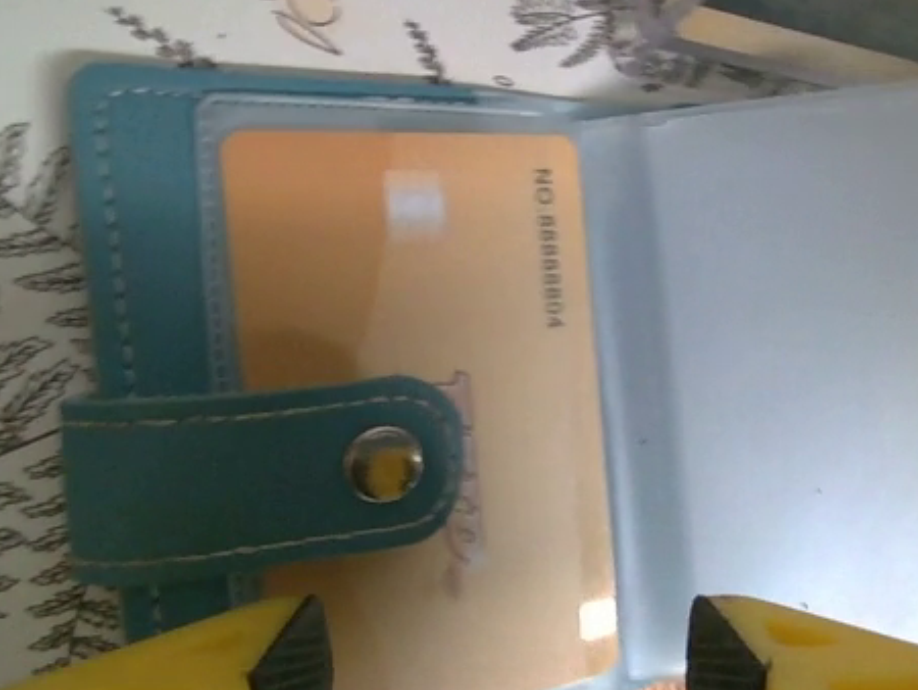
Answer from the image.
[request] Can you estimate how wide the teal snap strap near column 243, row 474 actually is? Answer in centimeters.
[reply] 2.1 centimeters or so.
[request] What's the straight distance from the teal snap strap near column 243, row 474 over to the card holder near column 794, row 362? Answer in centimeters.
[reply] Around 9.9 centimeters.
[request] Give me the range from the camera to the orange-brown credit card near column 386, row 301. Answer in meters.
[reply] Roughly 0.113 meters from the viewpoint.
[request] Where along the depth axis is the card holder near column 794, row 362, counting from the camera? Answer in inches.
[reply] It's about 5.7 inches away.
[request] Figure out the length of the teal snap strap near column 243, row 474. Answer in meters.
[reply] 0.046 meters or so.
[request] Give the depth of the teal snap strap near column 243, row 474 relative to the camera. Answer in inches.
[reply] It's 3.7 inches away.
